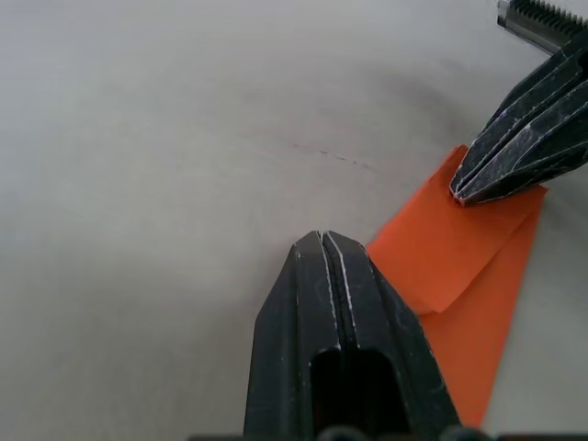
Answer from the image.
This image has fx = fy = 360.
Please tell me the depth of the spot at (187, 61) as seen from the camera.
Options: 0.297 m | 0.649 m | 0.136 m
0.136 m
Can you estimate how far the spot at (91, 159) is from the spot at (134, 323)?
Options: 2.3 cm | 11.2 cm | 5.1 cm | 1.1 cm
5.1 cm
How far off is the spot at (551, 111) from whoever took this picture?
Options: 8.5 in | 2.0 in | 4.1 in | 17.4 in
4.1 in
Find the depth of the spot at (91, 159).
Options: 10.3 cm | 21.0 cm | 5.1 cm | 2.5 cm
10.3 cm
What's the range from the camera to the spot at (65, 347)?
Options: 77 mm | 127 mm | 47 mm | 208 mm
77 mm
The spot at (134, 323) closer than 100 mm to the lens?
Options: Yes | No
Yes
